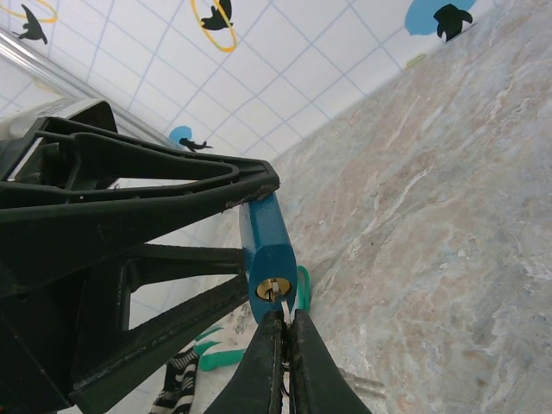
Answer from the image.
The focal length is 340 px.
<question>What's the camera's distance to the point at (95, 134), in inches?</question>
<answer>Its depth is about 4in.</answer>
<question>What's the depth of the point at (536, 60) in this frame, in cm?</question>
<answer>29cm, roughly.</answer>
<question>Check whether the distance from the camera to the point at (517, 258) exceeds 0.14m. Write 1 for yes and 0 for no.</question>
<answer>1</answer>
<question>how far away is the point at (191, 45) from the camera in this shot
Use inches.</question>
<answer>Estimated at 22in.</answer>
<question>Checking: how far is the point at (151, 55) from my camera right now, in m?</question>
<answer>The camera is 0.59m from the point at (151, 55).</answer>
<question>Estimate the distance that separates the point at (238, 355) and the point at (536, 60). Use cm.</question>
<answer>42cm</answer>
